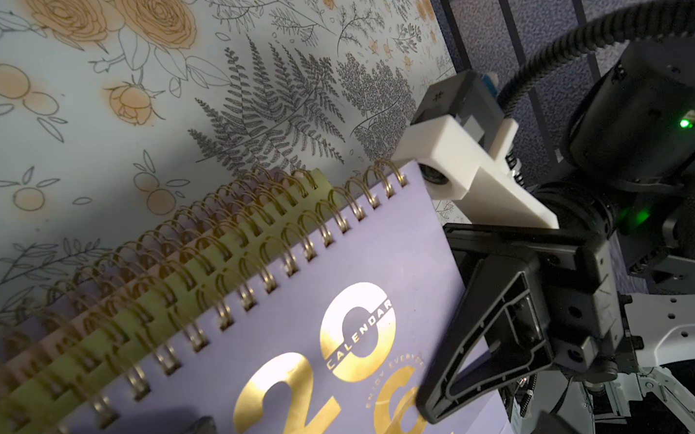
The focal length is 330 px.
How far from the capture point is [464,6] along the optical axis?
0.585 meters

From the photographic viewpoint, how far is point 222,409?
0.334 ft

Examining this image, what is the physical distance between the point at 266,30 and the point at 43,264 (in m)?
0.193

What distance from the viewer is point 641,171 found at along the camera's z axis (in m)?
0.164

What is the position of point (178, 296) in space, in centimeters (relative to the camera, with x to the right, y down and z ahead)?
(-5.6, 2.5, 11.3)

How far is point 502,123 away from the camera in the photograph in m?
0.152

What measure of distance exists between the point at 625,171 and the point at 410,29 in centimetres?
36.8

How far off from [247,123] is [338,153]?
0.081 metres

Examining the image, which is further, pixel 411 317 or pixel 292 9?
pixel 292 9

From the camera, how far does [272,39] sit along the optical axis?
251 millimetres

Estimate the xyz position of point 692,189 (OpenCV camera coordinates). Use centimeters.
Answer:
(18.6, -1.4, 16.3)

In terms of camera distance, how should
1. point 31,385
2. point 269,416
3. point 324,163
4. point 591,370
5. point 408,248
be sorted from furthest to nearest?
point 324,163 → point 591,370 → point 408,248 → point 269,416 → point 31,385

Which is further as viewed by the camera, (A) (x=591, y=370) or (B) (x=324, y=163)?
(B) (x=324, y=163)

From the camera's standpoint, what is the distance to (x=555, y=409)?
502 mm

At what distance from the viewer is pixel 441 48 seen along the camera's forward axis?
0.543 metres

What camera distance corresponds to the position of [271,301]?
112 mm

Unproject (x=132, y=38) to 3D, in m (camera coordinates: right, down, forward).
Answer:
(-0.103, -0.080, 0.176)

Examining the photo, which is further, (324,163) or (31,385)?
(324,163)

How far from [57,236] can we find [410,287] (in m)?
0.138

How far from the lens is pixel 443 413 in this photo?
0.149 metres

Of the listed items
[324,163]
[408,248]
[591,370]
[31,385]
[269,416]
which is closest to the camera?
[31,385]

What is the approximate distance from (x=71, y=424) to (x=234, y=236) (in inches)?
2.75

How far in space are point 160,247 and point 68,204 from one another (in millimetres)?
34
